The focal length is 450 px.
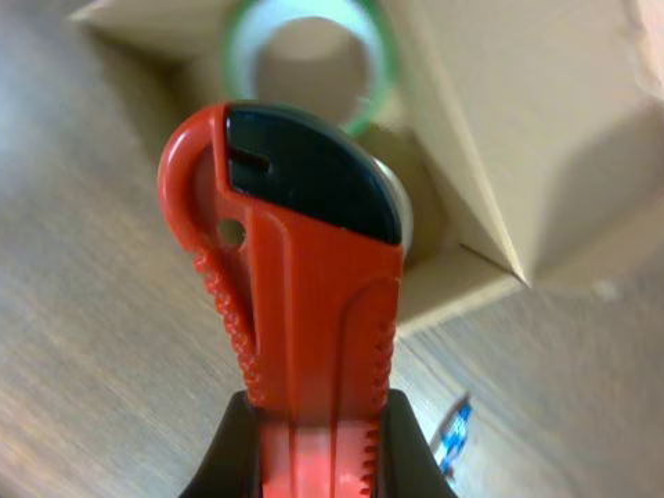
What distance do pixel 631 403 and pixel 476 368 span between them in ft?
0.375

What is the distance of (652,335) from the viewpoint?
1.034ft

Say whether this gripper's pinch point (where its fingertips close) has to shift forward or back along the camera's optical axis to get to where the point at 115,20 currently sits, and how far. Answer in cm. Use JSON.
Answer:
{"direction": "forward", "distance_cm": 11.6}

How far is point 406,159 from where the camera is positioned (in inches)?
11.74

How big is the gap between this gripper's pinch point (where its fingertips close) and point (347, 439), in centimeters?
2.3

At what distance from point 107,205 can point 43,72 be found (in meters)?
0.096

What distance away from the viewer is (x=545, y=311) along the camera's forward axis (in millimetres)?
314

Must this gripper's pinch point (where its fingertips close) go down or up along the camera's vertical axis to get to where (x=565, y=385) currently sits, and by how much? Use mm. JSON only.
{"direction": "down", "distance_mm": 63}

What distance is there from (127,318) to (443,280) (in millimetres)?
223

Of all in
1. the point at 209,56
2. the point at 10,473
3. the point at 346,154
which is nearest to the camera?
the point at 346,154

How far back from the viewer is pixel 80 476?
34.6cm

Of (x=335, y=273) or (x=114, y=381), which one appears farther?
(x=114, y=381)

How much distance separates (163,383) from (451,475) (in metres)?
0.226

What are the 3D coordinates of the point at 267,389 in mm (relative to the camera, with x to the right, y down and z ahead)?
(-11, 23, 74)

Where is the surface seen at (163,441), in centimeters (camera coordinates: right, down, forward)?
(-12.8, 14.7, 33.8)

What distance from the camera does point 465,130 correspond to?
214 millimetres

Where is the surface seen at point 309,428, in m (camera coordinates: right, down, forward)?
(-0.004, 0.030, 0.074)

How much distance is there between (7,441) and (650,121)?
51.7cm

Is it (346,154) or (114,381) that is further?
(114,381)

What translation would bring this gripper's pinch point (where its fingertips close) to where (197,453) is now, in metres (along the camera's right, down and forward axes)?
(-0.101, 0.121, 0.245)

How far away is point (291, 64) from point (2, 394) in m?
0.327

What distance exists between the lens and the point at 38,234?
0.311 metres

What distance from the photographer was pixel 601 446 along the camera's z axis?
0.331 meters

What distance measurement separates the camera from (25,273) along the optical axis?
0.317m

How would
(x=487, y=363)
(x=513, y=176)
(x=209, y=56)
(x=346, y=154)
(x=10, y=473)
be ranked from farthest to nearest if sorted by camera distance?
(x=10, y=473) > (x=487, y=363) > (x=209, y=56) > (x=513, y=176) > (x=346, y=154)

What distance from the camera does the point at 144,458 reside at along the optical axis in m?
0.341

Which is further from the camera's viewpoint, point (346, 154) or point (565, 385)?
point (565, 385)
